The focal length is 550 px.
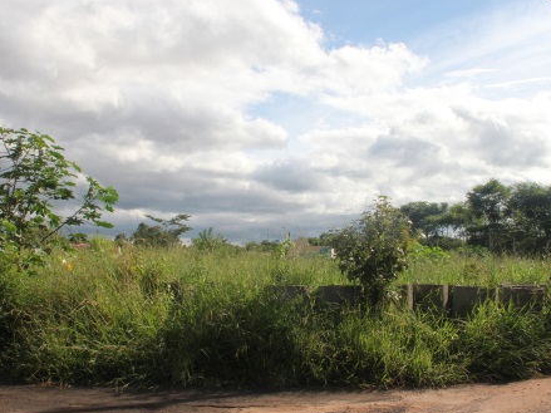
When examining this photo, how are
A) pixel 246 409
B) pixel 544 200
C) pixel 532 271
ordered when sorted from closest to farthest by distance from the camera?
pixel 246 409 < pixel 532 271 < pixel 544 200

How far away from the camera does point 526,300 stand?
7323mm

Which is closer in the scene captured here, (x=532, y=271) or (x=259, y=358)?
(x=259, y=358)

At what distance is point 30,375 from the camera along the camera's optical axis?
252 inches

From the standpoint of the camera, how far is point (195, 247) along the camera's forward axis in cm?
964

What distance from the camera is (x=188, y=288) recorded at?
24.5 ft

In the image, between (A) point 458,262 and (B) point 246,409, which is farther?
(A) point 458,262

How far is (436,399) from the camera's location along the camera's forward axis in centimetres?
559

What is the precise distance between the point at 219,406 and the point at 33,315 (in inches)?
116

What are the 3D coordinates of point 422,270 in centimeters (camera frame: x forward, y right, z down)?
(922, 250, 109)

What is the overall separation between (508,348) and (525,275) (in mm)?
2577

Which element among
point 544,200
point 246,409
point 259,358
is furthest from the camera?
point 544,200

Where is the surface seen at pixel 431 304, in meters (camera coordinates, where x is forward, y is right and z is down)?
(7.28, 2.09, 1.32)

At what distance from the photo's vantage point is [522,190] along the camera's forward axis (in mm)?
46678

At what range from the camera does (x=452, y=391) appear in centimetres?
589

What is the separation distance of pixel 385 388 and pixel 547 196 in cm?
4465

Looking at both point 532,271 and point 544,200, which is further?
point 544,200

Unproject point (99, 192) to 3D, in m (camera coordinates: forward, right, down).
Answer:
(8.44, -2.64, -0.21)

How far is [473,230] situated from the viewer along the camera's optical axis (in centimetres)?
4316

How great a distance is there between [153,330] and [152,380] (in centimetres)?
63

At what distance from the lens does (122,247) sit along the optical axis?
28.8 feet

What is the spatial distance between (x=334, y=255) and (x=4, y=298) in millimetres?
4300

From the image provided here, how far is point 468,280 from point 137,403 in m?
5.41
